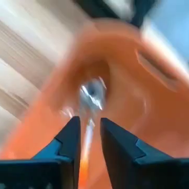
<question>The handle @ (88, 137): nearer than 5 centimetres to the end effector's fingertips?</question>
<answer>No.</answer>
